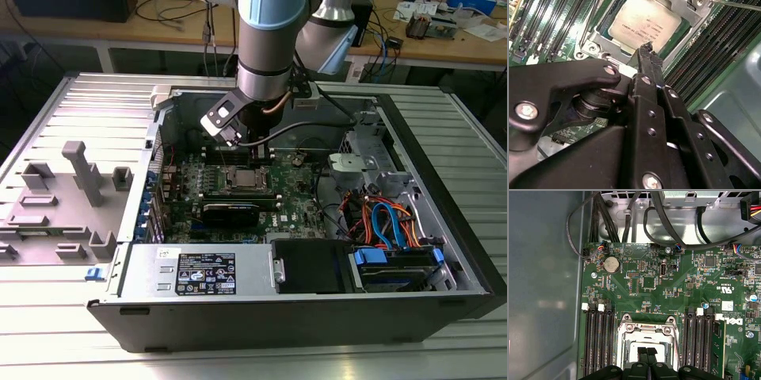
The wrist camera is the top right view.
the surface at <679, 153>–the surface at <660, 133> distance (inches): 0.5
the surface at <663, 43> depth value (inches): 7.2
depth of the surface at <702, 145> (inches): 3.6
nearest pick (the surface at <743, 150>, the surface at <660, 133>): surface at <660, 133>
